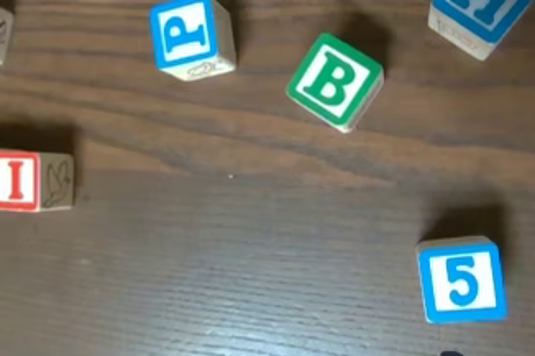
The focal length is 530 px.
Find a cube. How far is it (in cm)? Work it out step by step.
Location: (460, 263)
Edges: (458, 238), (466, 323)
Size in the image = √((466 − 458)² + (323 − 238)²) = 85 px
Physical size ≈ 3.4 cm
Distance = focal length × physical size / size in the image = 530 × 3.4 / 85 = 21.2 cm
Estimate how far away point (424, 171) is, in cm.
24.0
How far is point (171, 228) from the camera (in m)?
0.279
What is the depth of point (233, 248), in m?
0.270
